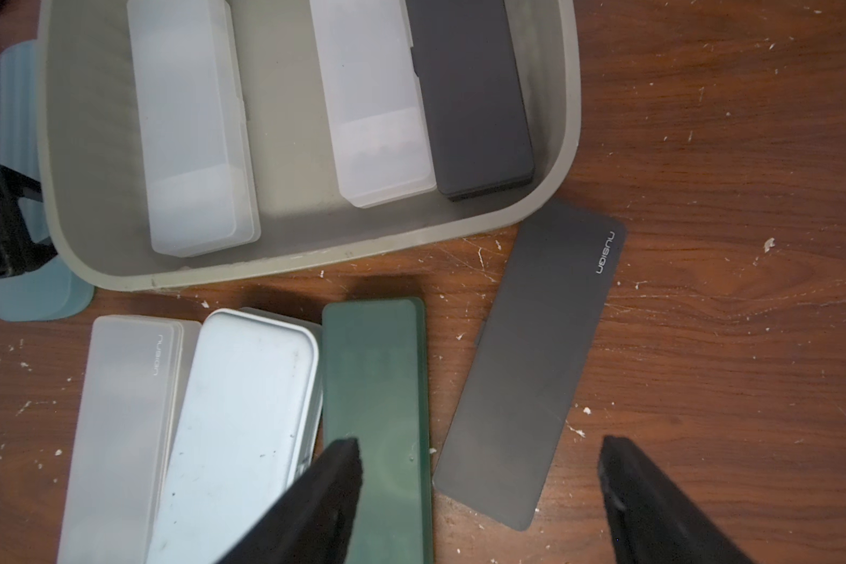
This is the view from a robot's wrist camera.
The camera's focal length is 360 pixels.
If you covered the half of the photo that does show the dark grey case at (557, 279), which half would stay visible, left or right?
Left.
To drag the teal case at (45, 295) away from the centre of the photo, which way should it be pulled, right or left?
Left.
